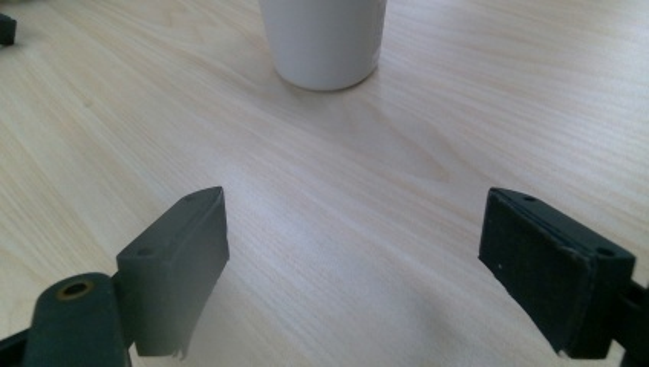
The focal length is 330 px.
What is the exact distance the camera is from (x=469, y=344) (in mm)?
124

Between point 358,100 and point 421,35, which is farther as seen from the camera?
point 421,35

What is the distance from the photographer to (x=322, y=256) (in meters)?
0.147

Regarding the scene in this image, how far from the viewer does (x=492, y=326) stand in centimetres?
12.7

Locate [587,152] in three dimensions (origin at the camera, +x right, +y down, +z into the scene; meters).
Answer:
(0.136, -0.016, 0.171)

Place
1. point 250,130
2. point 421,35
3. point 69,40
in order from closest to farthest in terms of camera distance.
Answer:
point 250,130 → point 421,35 → point 69,40

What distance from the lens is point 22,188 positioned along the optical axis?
0.175 m

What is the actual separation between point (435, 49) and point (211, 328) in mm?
214

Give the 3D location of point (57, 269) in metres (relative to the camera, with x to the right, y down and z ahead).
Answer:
(-0.120, 0.039, 0.148)

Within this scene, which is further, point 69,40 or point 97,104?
point 69,40

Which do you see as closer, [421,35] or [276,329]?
[276,329]

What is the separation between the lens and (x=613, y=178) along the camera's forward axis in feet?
0.530

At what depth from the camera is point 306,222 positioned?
15.7 cm

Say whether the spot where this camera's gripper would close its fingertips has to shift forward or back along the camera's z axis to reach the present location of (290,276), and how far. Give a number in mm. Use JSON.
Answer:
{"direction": "forward", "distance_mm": 30}

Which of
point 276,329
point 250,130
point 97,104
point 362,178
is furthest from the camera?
point 97,104

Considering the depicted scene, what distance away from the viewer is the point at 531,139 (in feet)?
0.583

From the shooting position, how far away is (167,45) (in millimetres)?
248

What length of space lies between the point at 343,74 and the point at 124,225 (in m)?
0.141

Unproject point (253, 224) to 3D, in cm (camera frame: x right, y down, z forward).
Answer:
(-3.3, 1.9, 15.7)

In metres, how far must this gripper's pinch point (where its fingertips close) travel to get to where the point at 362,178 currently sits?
0.058

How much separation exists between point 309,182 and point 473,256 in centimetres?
8.3

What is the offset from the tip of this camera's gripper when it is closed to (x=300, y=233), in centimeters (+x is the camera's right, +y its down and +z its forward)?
(-1.9, 1.7, 4.1)

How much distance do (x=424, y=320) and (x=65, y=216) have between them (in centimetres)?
17.6

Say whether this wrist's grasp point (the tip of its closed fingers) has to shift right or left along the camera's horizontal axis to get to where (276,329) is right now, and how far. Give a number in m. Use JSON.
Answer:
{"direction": "left", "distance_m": 0.028}

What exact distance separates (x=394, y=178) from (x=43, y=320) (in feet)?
0.467

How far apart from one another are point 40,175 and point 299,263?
0.503 feet

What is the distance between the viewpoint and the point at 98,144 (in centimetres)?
19.2
